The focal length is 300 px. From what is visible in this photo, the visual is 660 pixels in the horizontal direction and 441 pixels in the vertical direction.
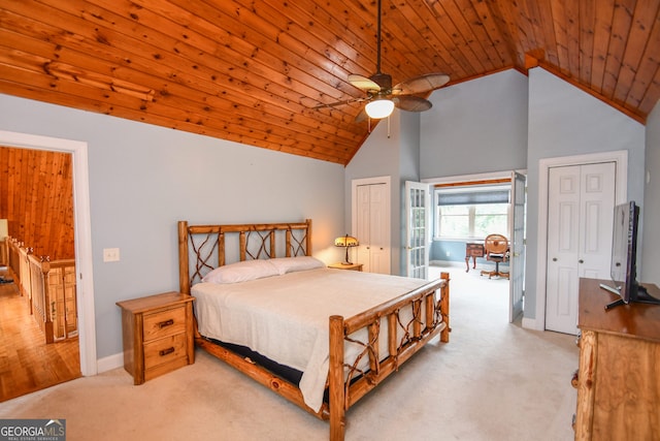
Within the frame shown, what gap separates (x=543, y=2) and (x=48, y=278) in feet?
17.5

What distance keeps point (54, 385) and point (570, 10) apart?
16.3 feet

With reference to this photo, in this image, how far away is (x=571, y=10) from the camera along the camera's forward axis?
2102 millimetres

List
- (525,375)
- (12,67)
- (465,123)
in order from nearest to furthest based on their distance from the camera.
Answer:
1. (12,67)
2. (525,375)
3. (465,123)

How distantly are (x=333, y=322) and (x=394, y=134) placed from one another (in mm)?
3790

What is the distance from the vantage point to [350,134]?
4.91 meters

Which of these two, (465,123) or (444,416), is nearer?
(444,416)

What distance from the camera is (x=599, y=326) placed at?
1.36 metres

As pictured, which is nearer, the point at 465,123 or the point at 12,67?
the point at 12,67

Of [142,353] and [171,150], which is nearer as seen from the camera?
[142,353]

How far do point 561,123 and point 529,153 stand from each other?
1.45ft

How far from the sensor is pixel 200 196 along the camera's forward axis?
353cm

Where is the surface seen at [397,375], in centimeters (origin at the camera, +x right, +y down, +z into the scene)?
(61, 139, 272)

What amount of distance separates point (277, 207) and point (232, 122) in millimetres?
1337

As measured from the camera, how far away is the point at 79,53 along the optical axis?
2.26m

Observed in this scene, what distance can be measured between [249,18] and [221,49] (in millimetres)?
370

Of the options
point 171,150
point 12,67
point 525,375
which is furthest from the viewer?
point 171,150

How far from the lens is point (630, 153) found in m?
3.25

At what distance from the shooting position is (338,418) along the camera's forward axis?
1886mm

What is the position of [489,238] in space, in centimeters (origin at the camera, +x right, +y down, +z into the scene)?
(372, 41, 707)

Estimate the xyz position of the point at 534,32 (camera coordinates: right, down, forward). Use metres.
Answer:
(1.97, -1.81, 2.91)

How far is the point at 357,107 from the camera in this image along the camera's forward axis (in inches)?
172

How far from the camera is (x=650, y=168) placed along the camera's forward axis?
293 centimetres
